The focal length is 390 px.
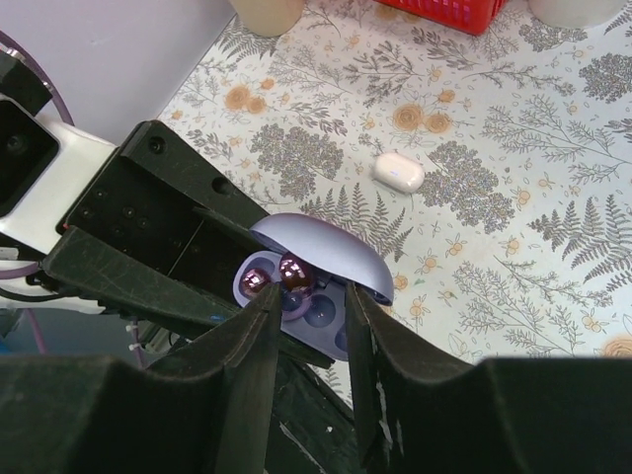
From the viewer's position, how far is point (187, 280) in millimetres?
200

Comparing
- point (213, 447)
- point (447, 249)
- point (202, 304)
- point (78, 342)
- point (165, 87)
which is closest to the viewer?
point (213, 447)

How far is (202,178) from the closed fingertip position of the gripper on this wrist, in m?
0.076

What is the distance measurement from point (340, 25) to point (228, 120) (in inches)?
8.91

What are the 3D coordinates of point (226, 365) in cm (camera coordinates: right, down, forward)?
(-1.7, 2.3, 7.1)

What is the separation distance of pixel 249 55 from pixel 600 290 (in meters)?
0.592

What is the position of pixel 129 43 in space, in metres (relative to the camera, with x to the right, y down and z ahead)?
(-0.302, -0.319, 0.620)

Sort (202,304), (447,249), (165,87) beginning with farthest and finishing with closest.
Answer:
(165,87) → (447,249) → (202,304)

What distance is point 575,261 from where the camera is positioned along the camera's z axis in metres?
0.417

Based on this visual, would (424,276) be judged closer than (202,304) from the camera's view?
No

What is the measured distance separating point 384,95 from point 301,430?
1.492 feet

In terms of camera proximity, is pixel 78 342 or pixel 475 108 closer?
pixel 475 108

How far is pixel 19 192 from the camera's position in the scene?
162mm

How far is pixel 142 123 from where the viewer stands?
0.176 m

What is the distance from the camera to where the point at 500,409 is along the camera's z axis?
31 millimetres

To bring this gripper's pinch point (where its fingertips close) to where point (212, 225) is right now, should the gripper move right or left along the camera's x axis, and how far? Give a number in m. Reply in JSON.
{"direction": "left", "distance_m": 0.052}

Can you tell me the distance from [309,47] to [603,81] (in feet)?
1.291

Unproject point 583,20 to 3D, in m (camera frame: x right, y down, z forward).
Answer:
(0.316, -0.262, 0.455)

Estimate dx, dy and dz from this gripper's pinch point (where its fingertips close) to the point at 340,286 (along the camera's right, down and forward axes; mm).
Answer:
(11, -1, 8)

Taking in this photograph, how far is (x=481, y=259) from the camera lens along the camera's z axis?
0.449 meters

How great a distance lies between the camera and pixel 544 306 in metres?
0.418

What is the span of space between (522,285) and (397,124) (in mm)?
256

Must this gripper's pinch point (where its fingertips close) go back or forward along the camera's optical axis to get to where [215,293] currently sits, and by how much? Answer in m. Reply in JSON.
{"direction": "forward", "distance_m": 0.061}

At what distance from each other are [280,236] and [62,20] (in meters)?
0.606

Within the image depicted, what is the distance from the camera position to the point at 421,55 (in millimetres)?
531

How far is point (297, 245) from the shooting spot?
0.144m

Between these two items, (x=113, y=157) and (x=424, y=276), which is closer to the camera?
(x=113, y=157)
